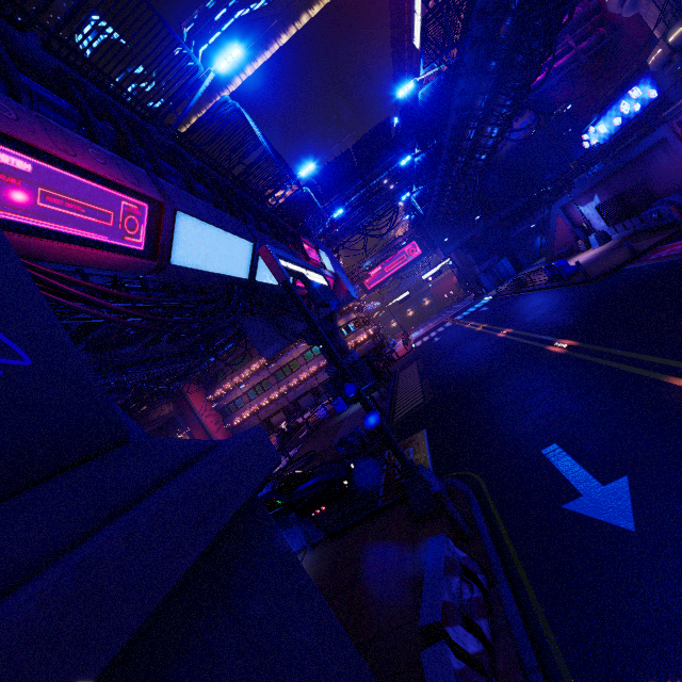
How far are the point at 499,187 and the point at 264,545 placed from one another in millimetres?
50081

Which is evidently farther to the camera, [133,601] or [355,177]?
[355,177]

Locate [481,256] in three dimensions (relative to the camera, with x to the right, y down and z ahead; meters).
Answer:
(18.54, -11.21, 45.12)

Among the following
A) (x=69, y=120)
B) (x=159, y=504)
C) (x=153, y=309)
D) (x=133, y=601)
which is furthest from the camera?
(x=153, y=309)

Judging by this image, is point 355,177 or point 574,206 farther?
point 355,177

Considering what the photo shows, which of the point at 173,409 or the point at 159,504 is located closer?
the point at 159,504

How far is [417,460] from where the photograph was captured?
11.1 m

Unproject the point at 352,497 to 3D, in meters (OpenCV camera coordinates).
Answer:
(0.38, 5.30, 11.57)

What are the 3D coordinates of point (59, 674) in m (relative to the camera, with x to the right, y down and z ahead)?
(-1.13, 1.34, 1.37)

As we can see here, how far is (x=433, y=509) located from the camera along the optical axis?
7543 mm

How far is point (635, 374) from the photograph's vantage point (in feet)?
26.5

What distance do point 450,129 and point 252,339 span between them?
2221cm

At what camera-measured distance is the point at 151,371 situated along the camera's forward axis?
22703mm

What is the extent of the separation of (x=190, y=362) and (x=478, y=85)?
25.9 m

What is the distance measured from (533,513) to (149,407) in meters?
39.1

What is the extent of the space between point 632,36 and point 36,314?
4641 cm

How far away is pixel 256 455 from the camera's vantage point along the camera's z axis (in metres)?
3.26

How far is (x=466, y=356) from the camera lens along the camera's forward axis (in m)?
20.3

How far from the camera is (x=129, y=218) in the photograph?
7.31 metres

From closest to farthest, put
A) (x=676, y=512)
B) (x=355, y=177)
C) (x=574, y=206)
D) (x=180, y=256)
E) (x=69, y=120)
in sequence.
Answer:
(x=676, y=512) < (x=69, y=120) < (x=180, y=256) < (x=574, y=206) < (x=355, y=177)

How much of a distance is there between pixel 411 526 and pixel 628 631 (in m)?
4.25

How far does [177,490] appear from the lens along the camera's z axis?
7.62ft

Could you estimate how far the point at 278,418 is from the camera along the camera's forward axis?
47.6 meters
